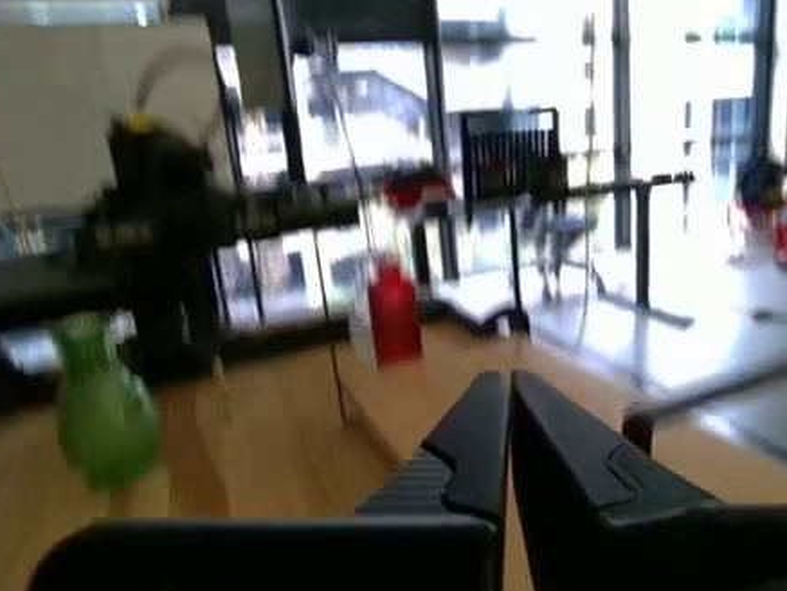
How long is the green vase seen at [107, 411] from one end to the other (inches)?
5.6
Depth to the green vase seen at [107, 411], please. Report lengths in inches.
18.5
